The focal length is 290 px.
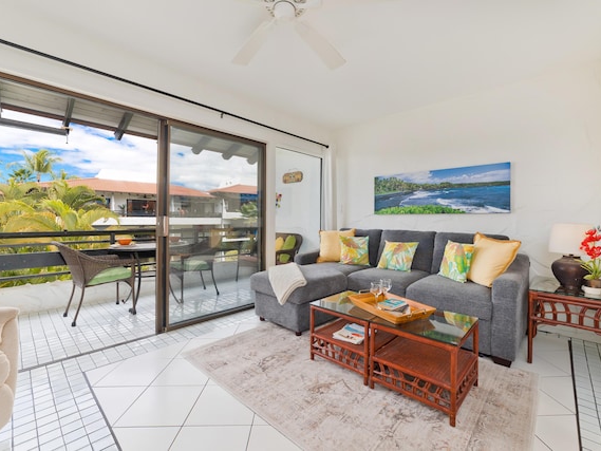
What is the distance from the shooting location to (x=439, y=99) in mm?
3466

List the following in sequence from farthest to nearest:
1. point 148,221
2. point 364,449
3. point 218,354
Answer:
point 148,221
point 218,354
point 364,449

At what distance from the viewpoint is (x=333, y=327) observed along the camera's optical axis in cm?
233

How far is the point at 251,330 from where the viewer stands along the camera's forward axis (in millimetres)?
2821

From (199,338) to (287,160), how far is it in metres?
2.53

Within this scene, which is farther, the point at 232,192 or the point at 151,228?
the point at 151,228

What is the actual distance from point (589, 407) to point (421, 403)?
94 cm

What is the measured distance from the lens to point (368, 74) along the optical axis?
286cm

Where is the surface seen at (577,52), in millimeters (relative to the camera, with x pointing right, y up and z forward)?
(2322, 1454, 2455)

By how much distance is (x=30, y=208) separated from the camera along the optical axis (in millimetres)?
3779

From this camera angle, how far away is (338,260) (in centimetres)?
376

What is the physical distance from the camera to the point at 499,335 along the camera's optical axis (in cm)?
213

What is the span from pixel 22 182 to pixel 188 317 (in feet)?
12.4

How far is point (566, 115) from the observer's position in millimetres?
2752

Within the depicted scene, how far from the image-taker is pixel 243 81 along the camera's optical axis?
9.92ft

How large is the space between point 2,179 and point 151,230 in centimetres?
229

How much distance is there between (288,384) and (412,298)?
4.32 ft

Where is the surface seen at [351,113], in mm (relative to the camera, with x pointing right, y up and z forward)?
(680, 1503, 3933)

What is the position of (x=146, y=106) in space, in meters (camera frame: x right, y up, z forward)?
(-1.37, 1.06, 2.60)

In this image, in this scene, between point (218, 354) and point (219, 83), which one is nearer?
point (218, 354)

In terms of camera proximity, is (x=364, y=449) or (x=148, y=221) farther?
(x=148, y=221)

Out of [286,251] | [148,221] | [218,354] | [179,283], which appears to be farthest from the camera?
[148,221]

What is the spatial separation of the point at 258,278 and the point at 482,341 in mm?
1991
